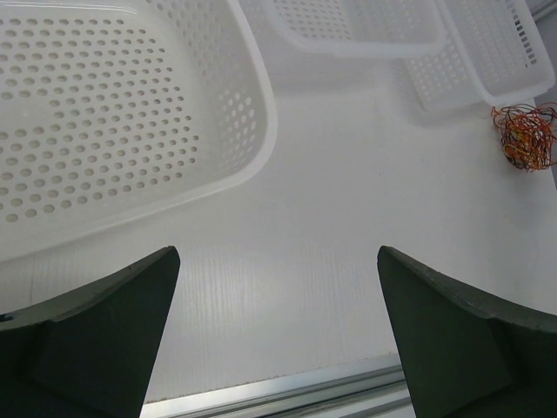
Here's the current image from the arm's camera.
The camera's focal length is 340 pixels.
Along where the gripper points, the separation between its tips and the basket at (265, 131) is 0.153 m.
